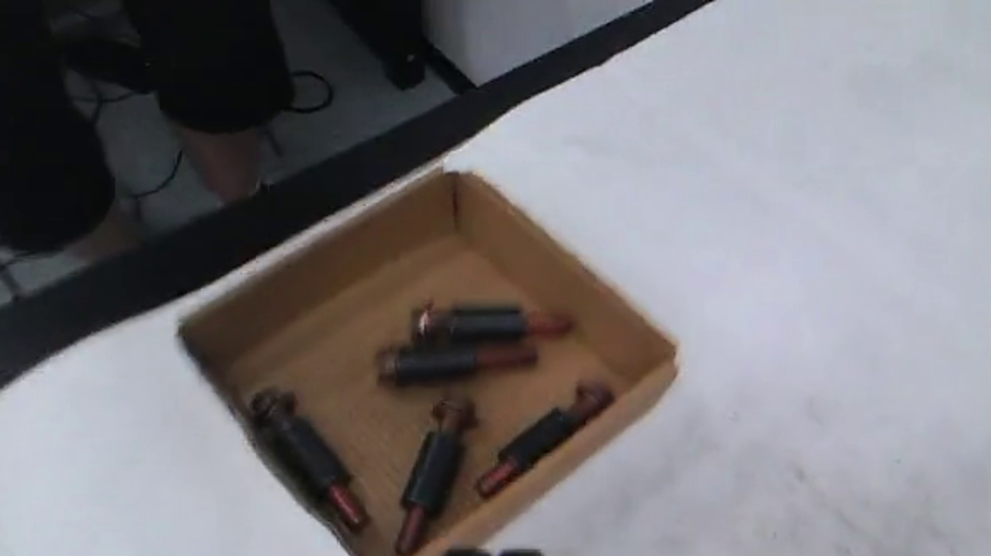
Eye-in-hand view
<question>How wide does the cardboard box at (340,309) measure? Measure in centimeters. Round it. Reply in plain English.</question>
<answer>The width across the cardboard box at (340,309) works out to 16 cm.</answer>
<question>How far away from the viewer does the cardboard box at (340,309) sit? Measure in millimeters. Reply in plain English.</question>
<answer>The camera sees the cardboard box at (340,309) at a depth of 396 mm.</answer>
